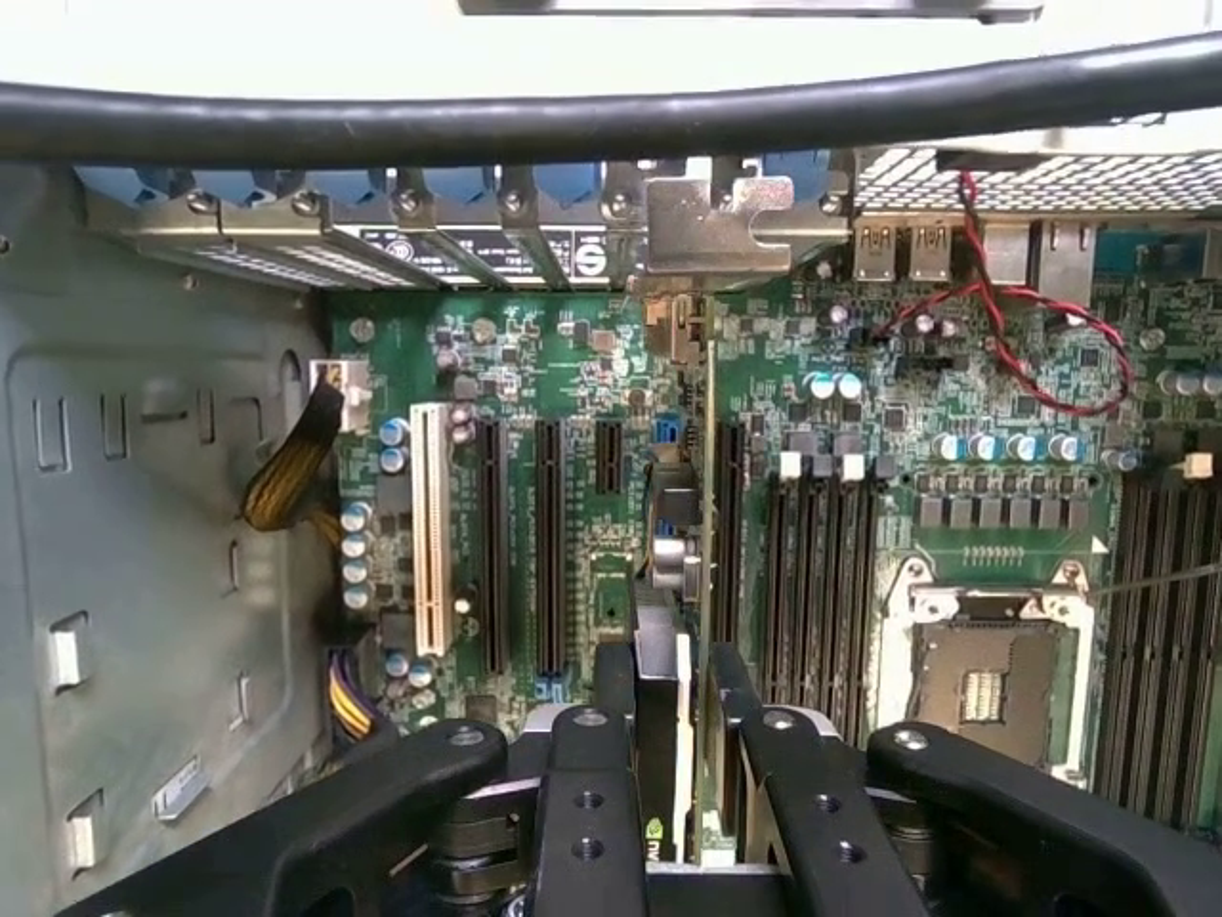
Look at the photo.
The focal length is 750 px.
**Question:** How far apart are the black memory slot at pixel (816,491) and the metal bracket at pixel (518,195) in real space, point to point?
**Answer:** 5.9 inches.

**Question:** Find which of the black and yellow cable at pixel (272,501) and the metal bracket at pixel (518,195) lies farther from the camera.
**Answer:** The black and yellow cable.

